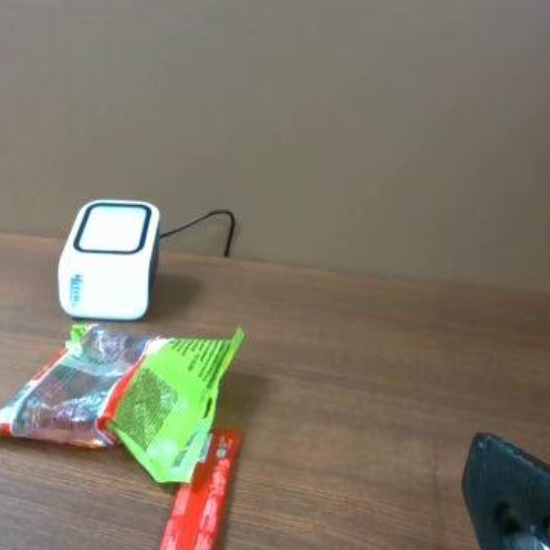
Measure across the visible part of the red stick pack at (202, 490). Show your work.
Actual span: about 3.0 cm
Opposite edges: (181, 485), (227, 496)
Span in pixels = sqrt((227 - 181)^2 + (496 - 485)^2) = 47 px
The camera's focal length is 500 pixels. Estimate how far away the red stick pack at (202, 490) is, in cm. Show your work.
Distance from the camera = focal length * actual span / span in pixels = 500 * 3.0 / 47 = 31.9 cm
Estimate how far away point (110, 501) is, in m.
0.302
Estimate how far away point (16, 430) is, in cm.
33.0
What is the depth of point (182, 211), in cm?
63.2
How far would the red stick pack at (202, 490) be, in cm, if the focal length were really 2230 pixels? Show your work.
Distance from the camera = focal length * actual span / span in pixels = 2230 * 3.0 / 47 = 142.3 cm
